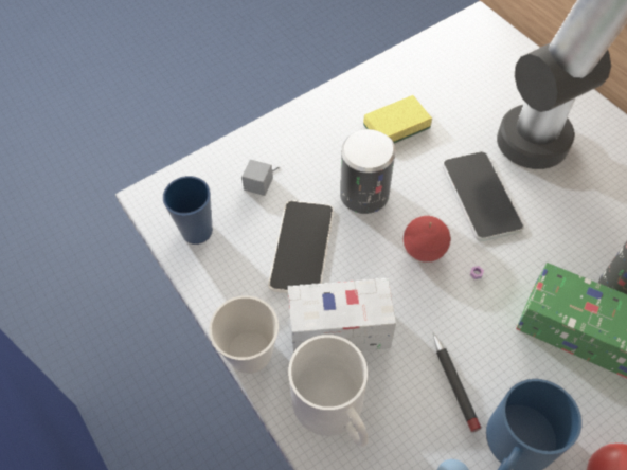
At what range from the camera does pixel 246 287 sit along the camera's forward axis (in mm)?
942

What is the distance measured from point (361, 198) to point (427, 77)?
0.30m

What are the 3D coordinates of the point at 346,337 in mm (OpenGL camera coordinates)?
(41, -128, -847)

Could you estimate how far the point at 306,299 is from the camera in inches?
33.21

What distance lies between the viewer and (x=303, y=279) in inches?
36.93

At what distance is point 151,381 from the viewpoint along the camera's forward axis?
4.920 ft

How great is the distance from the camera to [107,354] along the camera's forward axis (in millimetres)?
1535

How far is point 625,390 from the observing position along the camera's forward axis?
0.86 m

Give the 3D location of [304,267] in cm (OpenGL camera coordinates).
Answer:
(-1.3, -4.5, -94.9)

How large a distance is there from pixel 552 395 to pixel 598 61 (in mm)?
440

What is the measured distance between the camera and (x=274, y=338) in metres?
0.81

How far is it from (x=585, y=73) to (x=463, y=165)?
0.21 meters

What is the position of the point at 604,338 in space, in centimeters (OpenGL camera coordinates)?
(34.8, -12.4, -83.1)

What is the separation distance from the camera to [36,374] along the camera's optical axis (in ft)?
3.97

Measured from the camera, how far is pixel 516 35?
47.20 inches
